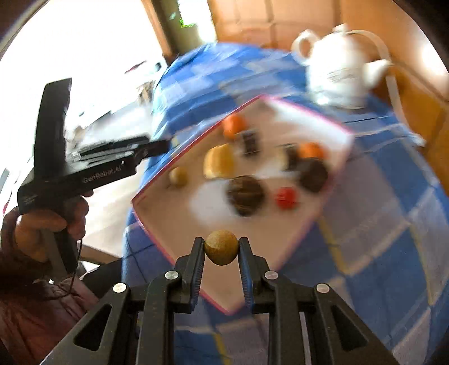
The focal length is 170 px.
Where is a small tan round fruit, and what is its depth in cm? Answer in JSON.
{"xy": [222, 243], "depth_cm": 10.9}
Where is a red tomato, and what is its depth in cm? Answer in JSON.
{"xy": [286, 195], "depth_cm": 17.8}
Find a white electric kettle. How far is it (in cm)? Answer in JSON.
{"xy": [340, 76], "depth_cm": 20.9}
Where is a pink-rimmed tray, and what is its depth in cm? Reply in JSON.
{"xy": [172, 216], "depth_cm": 22.2}
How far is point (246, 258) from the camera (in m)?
0.096
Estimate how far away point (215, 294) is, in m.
0.162
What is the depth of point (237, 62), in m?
0.511
